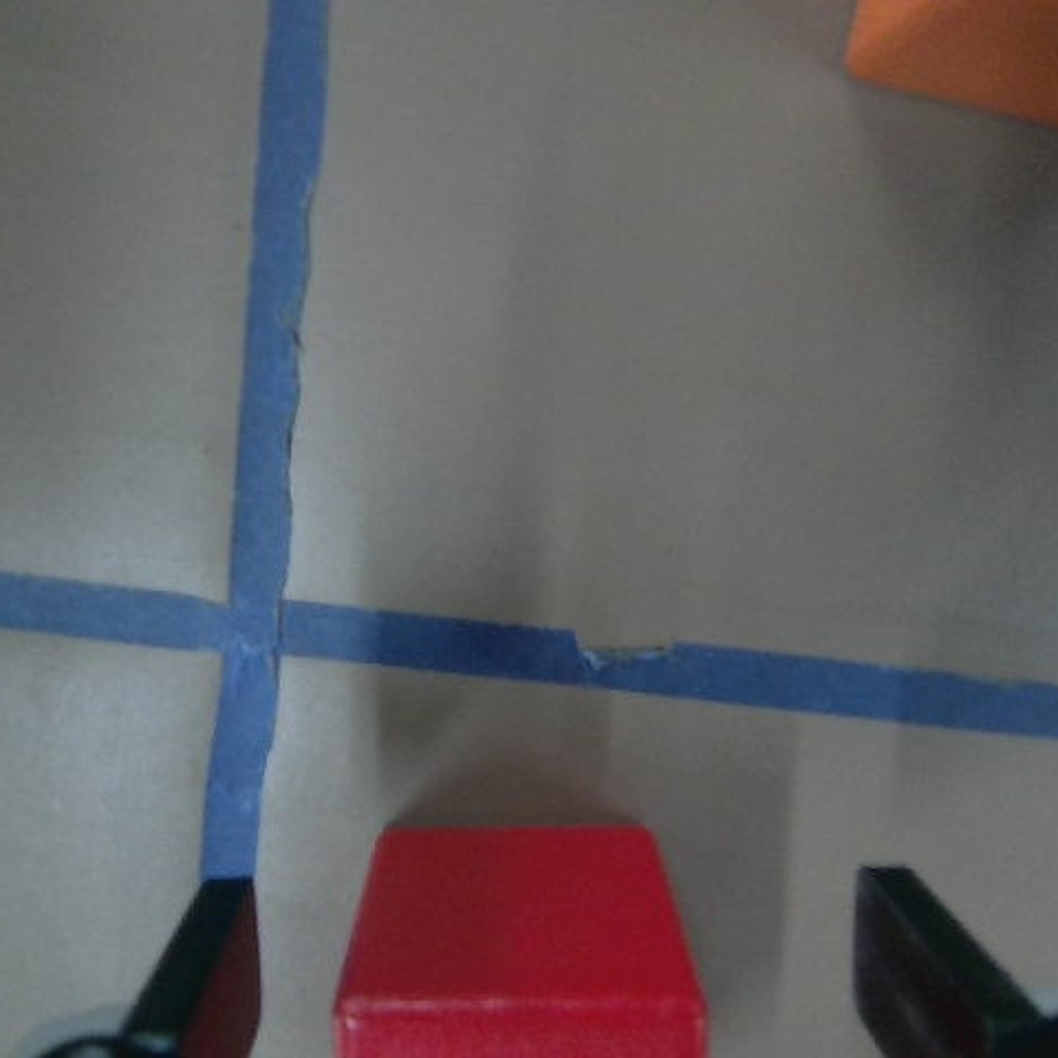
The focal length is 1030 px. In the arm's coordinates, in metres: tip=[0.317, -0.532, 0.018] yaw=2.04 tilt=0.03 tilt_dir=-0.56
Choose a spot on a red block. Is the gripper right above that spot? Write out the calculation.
Red block: at (521, 942)
Where the gripper would land: (549, 898)
Gap right in the image ≈ -0.005 m
Gap up in the image ≈ -0.001 m
Image right, in the arm's axes = (cos(yaw), sin(yaw)) = (cos(2.04), sin(2.04)) = (-0.452, 0.892)
Image up, in the arm's axes = (-sin(yaw), cos(yaw)) = (-0.892, -0.452)
Move = gap right × image right + gap up × image up = -0.005 × (-0.452, 0.892) + (-0.001) × (-0.892, -0.452) = (0.003, -0.004) m
Target = tip + move = (0.317, -0.532) + (0.003, -0.004) = (0.320, -0.536) m
Length of the move = √(0.003² + (-0.004)²) = 0.005 m
Lined up (within 0.02 m)? 0.005 < 0.02, so yes
